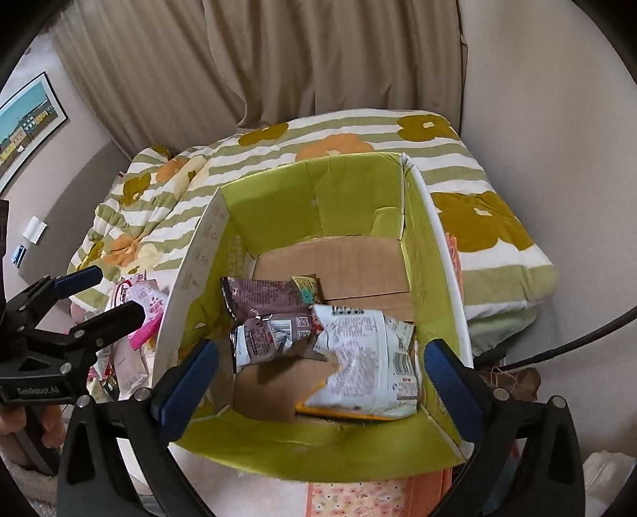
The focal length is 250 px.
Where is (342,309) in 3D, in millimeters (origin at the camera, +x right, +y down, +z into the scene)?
(23, 35, 234)

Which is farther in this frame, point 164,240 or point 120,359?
point 164,240

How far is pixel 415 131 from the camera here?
2.637 ft

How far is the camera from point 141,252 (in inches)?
31.05

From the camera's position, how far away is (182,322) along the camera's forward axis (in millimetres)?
220

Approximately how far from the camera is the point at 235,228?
0.331 metres

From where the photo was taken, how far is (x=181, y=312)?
0.728 feet

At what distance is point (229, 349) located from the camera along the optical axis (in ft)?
0.935

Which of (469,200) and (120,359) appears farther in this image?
(469,200)

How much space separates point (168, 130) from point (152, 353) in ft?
5.012

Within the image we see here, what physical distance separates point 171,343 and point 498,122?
1.149 m

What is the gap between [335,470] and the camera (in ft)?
0.410

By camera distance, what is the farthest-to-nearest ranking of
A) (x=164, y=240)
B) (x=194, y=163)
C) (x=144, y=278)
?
1. (x=194, y=163)
2. (x=164, y=240)
3. (x=144, y=278)

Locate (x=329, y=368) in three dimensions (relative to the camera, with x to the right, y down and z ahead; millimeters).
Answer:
(12, 110, 267)

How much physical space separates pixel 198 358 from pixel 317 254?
0.279 meters

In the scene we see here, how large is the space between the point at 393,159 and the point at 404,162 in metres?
0.015

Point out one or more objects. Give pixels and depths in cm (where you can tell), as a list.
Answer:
- purple snack bag (266,302): 24.8 cm
- white snack bag (366,354): 20.2 cm
- black cable (577,342)
- green-lined cardboard box (199,254): 25.8 cm

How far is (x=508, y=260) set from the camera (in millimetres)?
390
